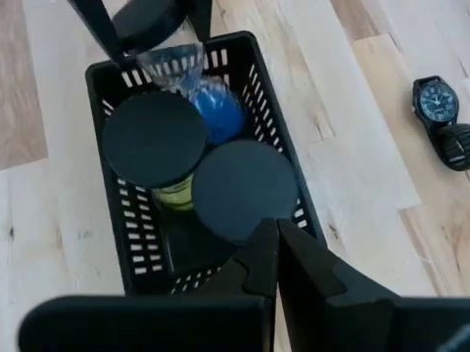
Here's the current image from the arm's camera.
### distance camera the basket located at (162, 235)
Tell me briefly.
23.0 cm or so.

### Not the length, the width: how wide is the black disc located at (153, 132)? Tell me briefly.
Probably around 4.5 cm.

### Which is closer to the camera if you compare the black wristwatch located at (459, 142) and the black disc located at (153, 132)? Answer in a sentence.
That's the black disc.

